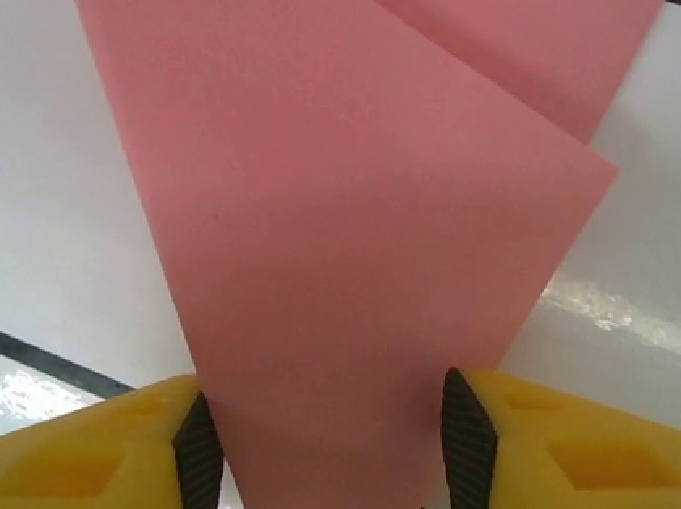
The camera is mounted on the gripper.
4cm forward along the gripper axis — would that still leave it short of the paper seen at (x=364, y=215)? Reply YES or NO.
NO

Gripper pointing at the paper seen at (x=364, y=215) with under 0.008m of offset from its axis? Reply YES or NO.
NO

